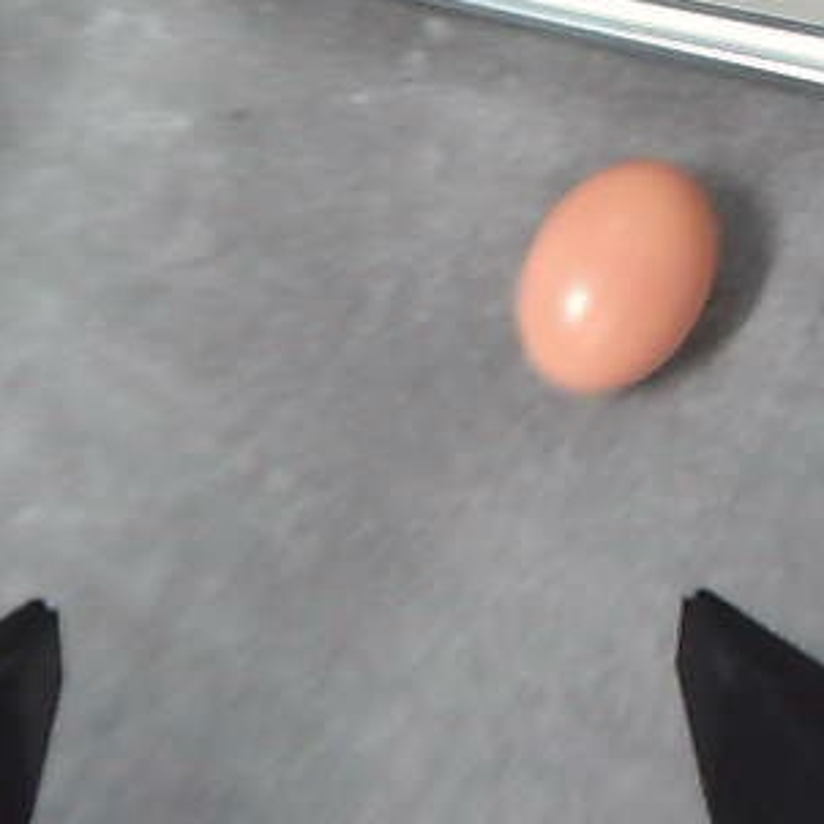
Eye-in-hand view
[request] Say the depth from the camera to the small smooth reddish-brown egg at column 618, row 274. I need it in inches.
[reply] approximately 11.1 inches
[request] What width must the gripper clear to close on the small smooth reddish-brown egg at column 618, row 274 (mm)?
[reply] approximately 44 millimeters
